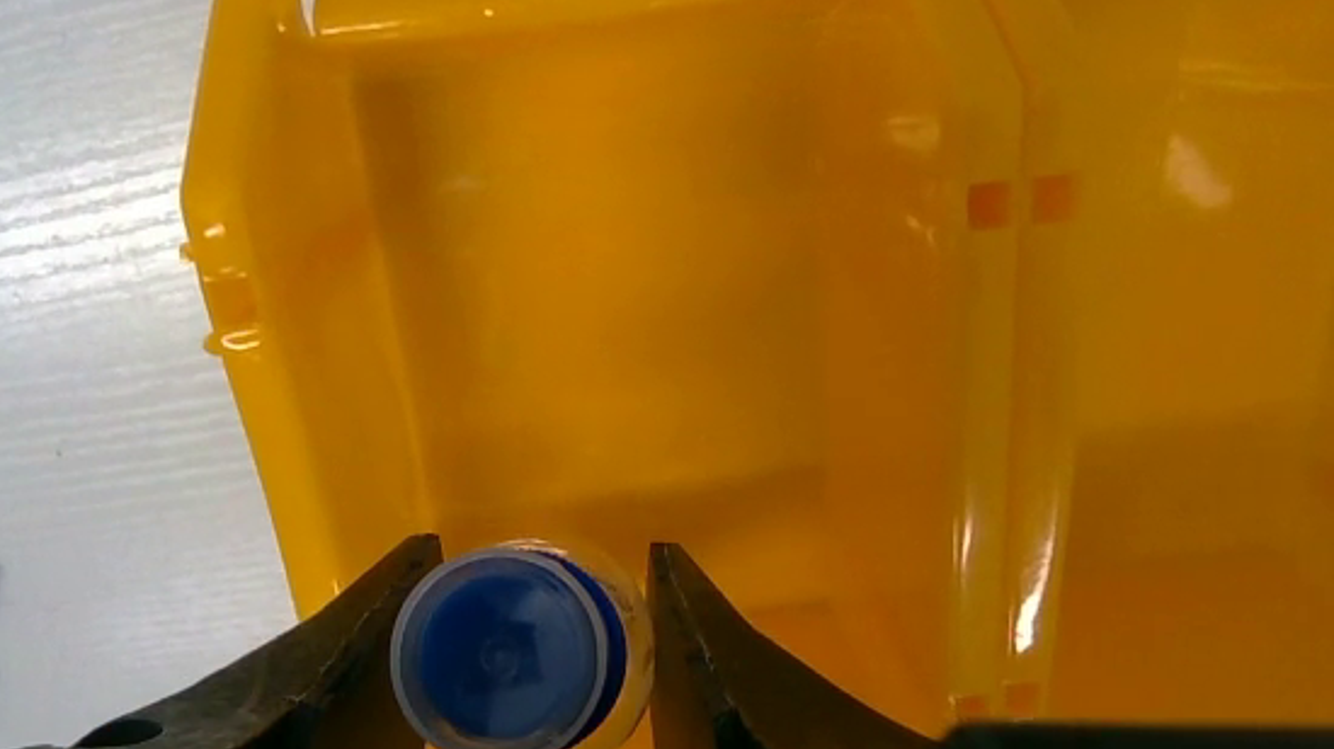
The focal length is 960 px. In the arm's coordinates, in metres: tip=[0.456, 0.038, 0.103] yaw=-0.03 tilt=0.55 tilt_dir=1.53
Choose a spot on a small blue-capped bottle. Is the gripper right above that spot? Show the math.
Small blue-capped bottle: at (522, 645)
Where the gripper would land: (541, 561)
Gap right in the image ~ -0.002 m
Gap up in the image ~ 0.003 m
Image right, in the arm's axes = (cos(yaw), sin(yaw)) = (cos(-0.03), sin(-0.03)) = (1.000, -0.030)
Image up, in the arm's axes = (-sin(yaw), cos(yaw)) = (0.030, 1.000)
Move = gap right * image right + gap up * image up = -0.002 * (1.000, -0.030) + 0.003 * (0.030, 1.000) = (-0.002, 0.003) m
New position = tip + move = (0.456, 0.038) + (-0.002, 0.003) = (0.454, 0.041) m
Length of the move = sqrt((-0.002)**2 + 0.003**2) = 0.004 m
Lined up (within 0.02 m)? 0.004 < 0.02, so yes
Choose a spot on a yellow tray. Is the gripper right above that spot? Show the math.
Yellow tray: at (845, 229)
Where the gripper would land: (541, 561)
Gap right in the image ~ 0.062 m
Gap up in the image ~ 0.045 m
Image right, in the arm's axes = (cos(yaw), sin(yaw)) = (cos(-0.03), sin(-0.03)) = (1.000, -0.030)
Image up, in the arm's axes = (-sin(yaw), cos(yaw)) = (0.030, 1.000)
Move = gap right * image right + gap up * image up = 0.062 * (1.000, -0.030) + 0.045 * (0.030, 1.000) = (0.063, 0.043) m
New position = tip + move = (0.456, 0.038) + (0.063, 0.043) = (0.519, 0.081) m
Length of the move = sqrt(0.063**2 + 0.043**2) = 0.076 m
Lined up (within 0.02 m)? 0.076 >= 0.02, so no
